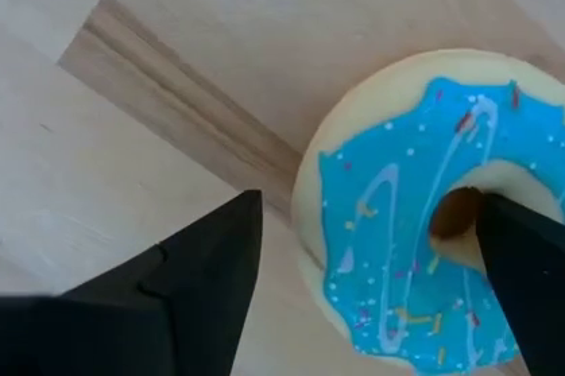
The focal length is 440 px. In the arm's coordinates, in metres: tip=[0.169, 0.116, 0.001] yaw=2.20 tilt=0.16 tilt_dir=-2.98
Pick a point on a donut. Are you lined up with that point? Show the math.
Donut: pixel (460, 119)
Going straight down, the gripper lands at: (373, 210)
Error right in the image ≈ 0.017 m
Error up in the image ≈ 0.025 m
Image right, in the arm's axes = (cos(yaw), sin(yaw)) = (cos(2.20), sin(2.20)) = (-0.589, 0.808)
Image up, in the arm's axes = (-sin(yaw), cos(yaw)) = (-0.808, -0.589)
Move = error right × image right + error up × image up = 0.017 × (-0.589, 0.808) + 0.025 × (-0.808, -0.589) = (-0.030, -0.001) m
Goal = tip + move = (0.169, 0.116) + (-0.030, -0.001) = (0.139, 0.115) m
Distance to move = √((-0.030)² + (-0.001)²) = 0.030 m
Lined up (within 0.02 m)? 0.030 ≥ 0.02, so no
